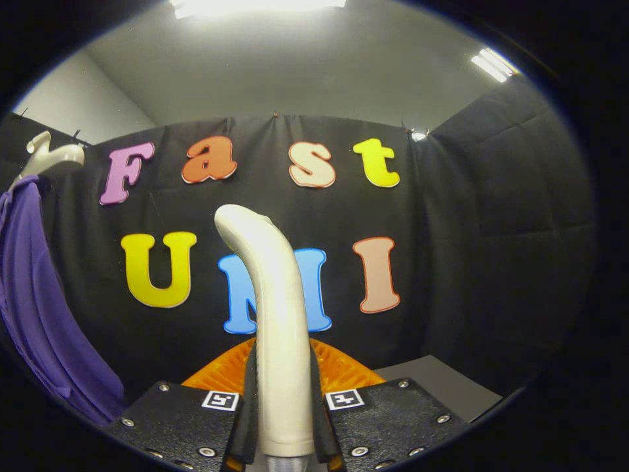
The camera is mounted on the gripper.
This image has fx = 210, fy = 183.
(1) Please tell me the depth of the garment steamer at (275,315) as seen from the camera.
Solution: Approximately 10.9 centimeters.
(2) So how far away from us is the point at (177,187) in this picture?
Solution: The camera is 69.1 centimeters from the point at (177,187).
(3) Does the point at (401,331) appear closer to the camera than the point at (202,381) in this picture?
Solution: Nope.
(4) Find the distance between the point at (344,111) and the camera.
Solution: The point at (344,111) sits about 242.5 centimeters away.
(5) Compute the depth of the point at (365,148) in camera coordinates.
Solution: Depth: 85.9 centimeters.
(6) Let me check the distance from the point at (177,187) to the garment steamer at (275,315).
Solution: They're about 81.4 centimeters apart.
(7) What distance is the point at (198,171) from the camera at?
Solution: 72.4 centimeters.
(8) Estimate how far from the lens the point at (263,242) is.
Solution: Maybe 13.9 centimeters.
